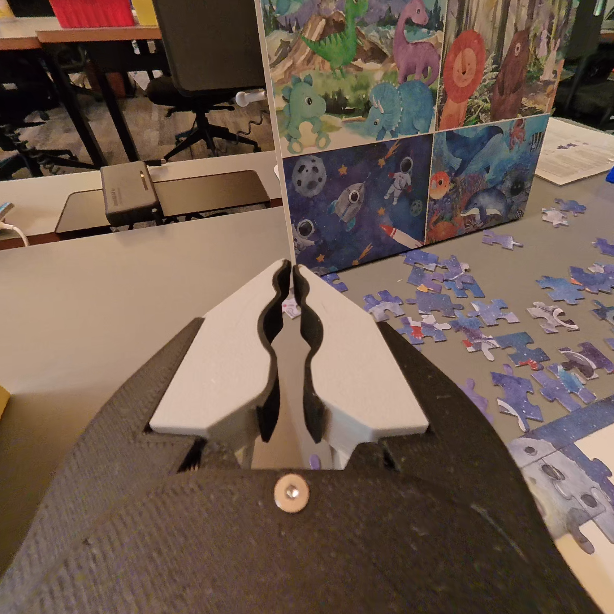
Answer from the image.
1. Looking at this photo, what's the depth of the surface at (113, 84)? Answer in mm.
Somewhere near 2813 millimetres.
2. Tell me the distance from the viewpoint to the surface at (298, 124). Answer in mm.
Depth: 215 millimetres.
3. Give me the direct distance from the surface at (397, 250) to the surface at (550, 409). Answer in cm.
Best guess: 17.9 centimetres.
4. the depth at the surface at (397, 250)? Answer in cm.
Depth: 30.8 centimetres.
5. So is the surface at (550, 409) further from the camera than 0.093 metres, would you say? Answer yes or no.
yes
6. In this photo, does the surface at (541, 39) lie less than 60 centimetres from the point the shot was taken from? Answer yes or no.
yes
